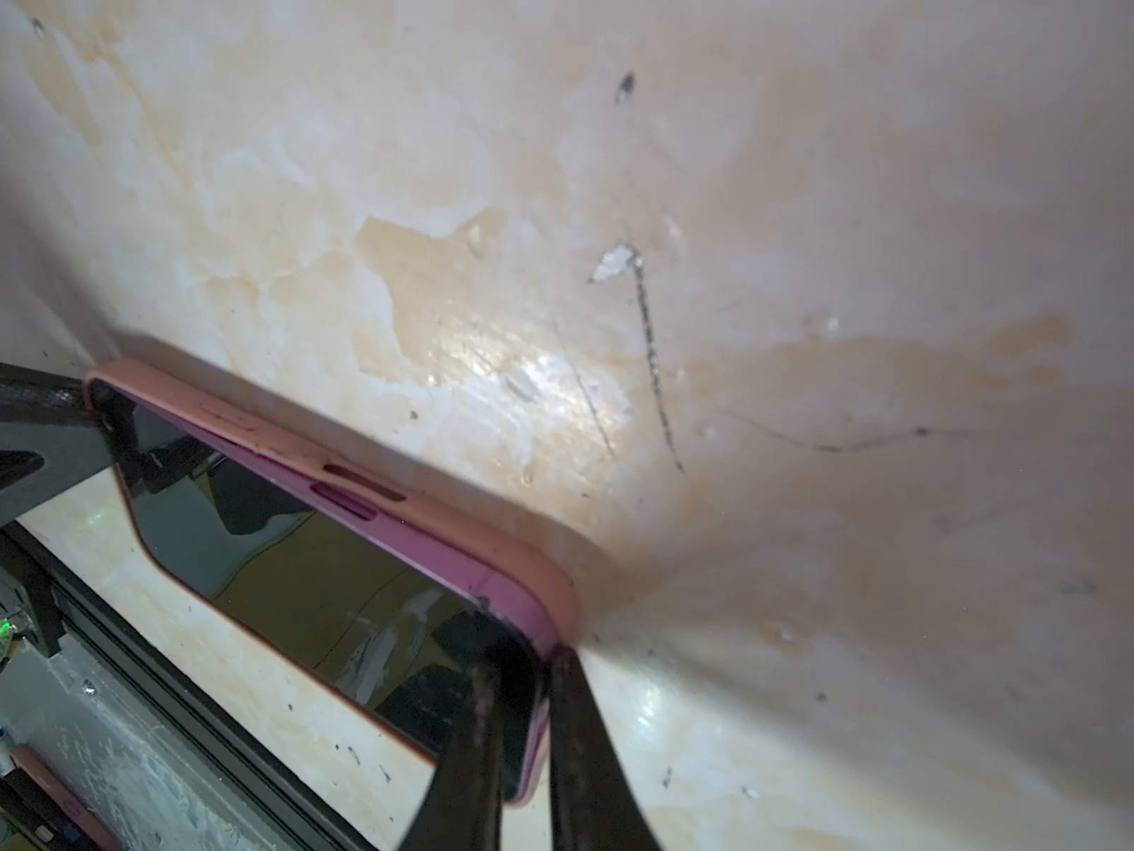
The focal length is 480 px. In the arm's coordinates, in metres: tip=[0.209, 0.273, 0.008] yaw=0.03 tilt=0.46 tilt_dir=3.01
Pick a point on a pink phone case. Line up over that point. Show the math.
Pink phone case: pixel (526, 582)
Where the gripper would land: (517, 677)
Error right in the image ≈ 0.000 m
Error up in the image ≈ 0.018 m
Image right, in the arm's axes = (cos(yaw), sin(yaw)) = (cos(0.03), sin(0.03)) = (1.000, 0.030)
Image up, in the arm's axes = (-sin(yaw), cos(yaw)) = (-0.030, 1.000)
Move = error right × image right + error up × image up = 0.000 × (1.000, 0.030) + 0.018 × (-0.030, 1.000) = (-0.001, 0.018) m
Target = tip + move = (0.209, 0.273) + (-0.001, 0.018) = (0.208, 0.291) m
Distance to move = √((-0.001)² + 0.018²) = 0.018 m
Lined up already (within 0.02 m)? 0.018 < 0.02, so yes
